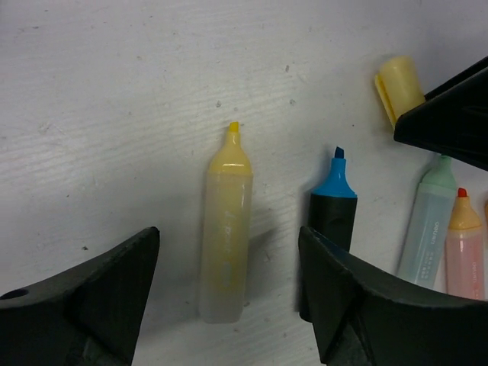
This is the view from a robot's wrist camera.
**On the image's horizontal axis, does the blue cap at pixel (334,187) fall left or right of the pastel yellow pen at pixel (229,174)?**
right

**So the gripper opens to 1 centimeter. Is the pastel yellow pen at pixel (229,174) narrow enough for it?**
No.

